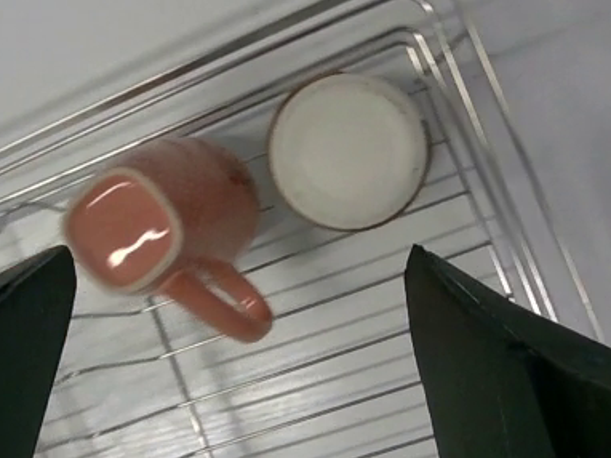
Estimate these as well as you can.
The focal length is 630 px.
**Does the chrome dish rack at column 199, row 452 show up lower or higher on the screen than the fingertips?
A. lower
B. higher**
A

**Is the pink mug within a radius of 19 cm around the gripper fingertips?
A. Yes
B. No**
A

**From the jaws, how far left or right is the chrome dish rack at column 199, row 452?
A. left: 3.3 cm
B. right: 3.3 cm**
A

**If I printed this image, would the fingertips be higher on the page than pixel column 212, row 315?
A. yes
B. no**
A

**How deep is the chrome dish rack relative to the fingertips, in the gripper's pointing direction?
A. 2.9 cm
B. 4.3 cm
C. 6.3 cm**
B

